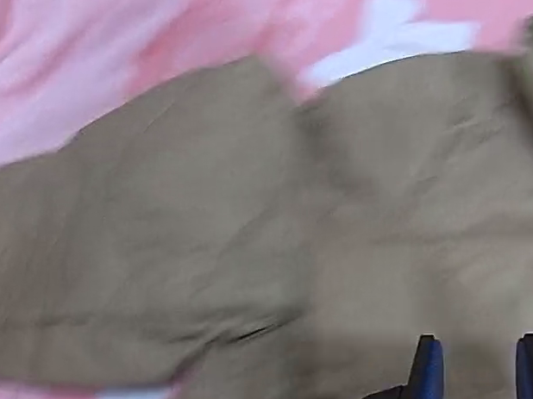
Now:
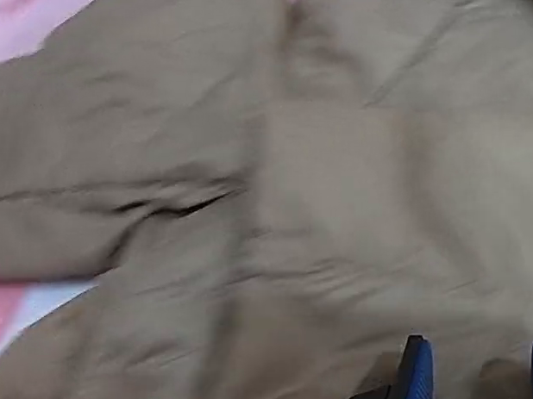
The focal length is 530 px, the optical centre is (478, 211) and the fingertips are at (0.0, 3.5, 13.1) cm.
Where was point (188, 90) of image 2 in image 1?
[229, 226]
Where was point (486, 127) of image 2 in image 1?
[487, 251]
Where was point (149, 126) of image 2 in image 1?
[199, 260]
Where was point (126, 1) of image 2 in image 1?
[155, 124]
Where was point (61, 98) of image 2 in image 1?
[108, 226]
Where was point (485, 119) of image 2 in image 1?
[485, 244]
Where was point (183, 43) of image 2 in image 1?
[217, 180]
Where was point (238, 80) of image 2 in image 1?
[270, 218]
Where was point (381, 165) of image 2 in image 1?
[402, 296]
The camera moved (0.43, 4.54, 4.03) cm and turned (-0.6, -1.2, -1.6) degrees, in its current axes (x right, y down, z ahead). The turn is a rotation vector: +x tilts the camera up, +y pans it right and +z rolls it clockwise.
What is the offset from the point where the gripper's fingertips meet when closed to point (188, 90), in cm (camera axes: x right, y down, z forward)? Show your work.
Match in image 1: (229, 226)
Lens distortion: too large to triangulate
Estimated depth ≈ 16.8 cm
Right of the camera ≈ -10.5 cm
Down from the camera ≈ -4.4 cm
From the fingertips = (right, down, depth) - fingertips = (-10.5, -4.4, 16.8) - (0.0, 3.5, 13.1) = (-10.5, -7.9, 3.7) cm
If I closed now, would that point be between the fingertips? no
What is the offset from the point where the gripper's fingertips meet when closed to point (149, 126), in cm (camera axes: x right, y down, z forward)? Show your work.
Match in image 1: (199, 260)
Lens distortion: too large to triangulate
Estimated depth ≈ 15.8 cm
Right of the camera ≈ -11.5 cm
Down from the camera ≈ -3.0 cm
From the fingertips = (right, down, depth) - fingertips = (-11.5, -3.0, 15.8) - (0.0, 3.5, 13.1) = (-11.5, -6.5, 2.7) cm
If I closed now, would that point be between the fingertips? no
